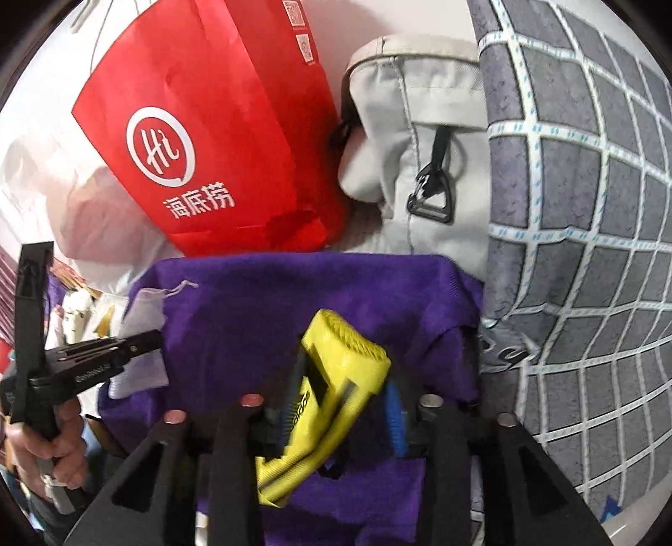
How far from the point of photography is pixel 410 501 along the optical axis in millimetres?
100

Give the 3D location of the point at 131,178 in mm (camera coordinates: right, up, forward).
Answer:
(-220, 112, 186)

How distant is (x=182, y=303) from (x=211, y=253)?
6.6cm

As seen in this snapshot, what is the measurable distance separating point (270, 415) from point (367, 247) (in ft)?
0.64

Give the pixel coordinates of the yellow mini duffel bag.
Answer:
(332, 378)

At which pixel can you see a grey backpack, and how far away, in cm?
[420, 146], 14.2 cm

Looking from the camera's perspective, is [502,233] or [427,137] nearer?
[502,233]

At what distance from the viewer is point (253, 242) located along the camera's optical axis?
236mm

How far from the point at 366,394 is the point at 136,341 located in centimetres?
20.1

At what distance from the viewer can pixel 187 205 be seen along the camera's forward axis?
209 millimetres

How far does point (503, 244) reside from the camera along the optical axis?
0.09 metres

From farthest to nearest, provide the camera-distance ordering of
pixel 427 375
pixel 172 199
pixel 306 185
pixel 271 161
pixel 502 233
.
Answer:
pixel 172 199 > pixel 306 185 > pixel 271 161 > pixel 427 375 > pixel 502 233

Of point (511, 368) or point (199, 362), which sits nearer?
point (511, 368)

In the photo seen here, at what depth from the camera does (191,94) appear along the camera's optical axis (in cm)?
11.5

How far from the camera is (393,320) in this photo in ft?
0.58

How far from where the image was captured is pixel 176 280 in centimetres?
25.6

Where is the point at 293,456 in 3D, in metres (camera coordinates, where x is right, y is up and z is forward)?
(-0.020, -0.071, 0.089)

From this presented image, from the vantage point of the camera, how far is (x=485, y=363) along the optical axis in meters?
0.12

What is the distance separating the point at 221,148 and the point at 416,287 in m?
0.17
